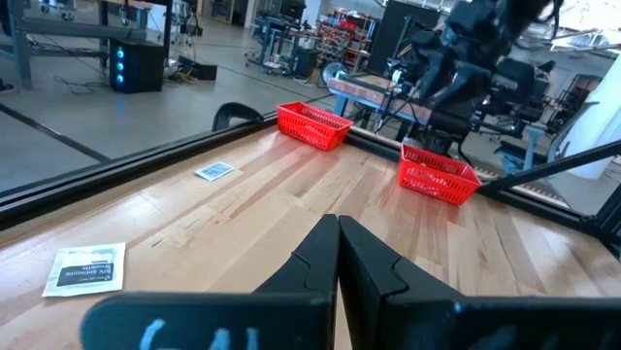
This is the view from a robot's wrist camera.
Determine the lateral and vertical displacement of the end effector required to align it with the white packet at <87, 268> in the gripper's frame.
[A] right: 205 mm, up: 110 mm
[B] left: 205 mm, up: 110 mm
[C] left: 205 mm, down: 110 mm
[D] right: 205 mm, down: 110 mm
C
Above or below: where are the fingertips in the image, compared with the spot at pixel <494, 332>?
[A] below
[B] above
B
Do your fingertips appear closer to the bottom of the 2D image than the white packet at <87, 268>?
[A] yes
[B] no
B
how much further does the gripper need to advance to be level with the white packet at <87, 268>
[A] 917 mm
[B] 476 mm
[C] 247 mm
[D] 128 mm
D
